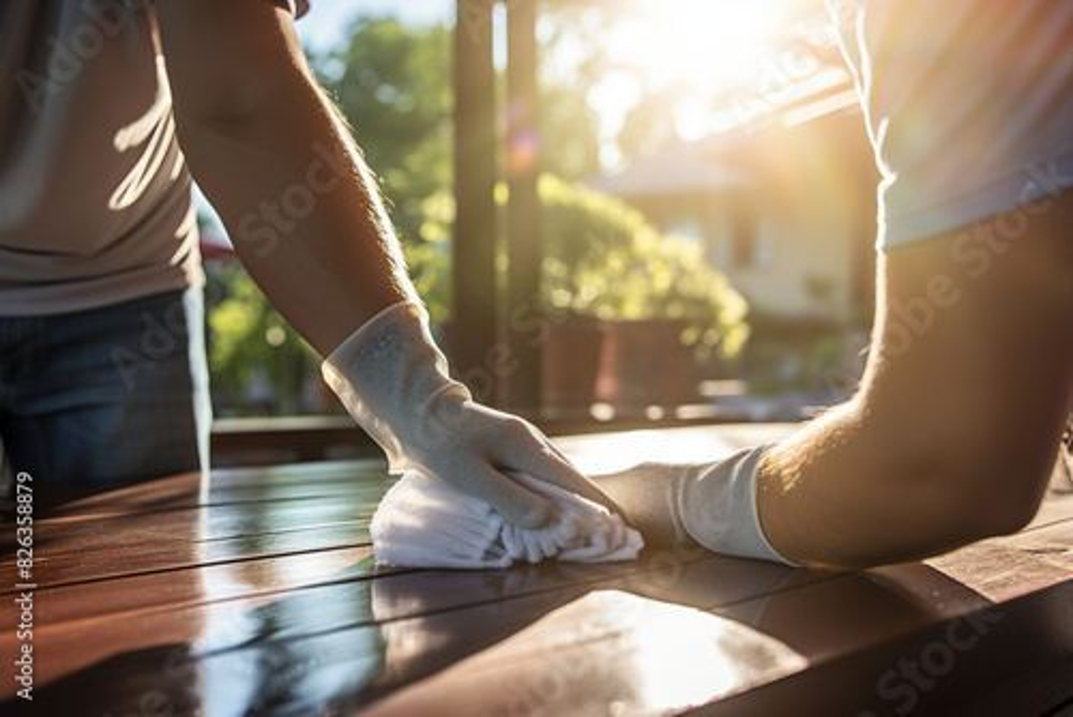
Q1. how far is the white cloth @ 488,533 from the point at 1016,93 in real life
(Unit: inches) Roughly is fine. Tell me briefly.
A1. As the crow flies, the point at 1016,93 to the white cloth @ 488,533 is 18in.

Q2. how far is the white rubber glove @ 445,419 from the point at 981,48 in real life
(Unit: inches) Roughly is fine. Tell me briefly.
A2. As the crow flies, the point at 981,48 to the white rubber glove @ 445,419 is 17in.

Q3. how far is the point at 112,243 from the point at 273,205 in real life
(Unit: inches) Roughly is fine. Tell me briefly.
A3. As the crow flies, the point at 273,205 to the point at 112,243 is 12in.

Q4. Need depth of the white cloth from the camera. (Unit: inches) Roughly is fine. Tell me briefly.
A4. The depth of the white cloth is 43in.

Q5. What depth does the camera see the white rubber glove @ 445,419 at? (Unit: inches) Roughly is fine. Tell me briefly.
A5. In camera coordinates, the white rubber glove @ 445,419 has a depth of 43in.

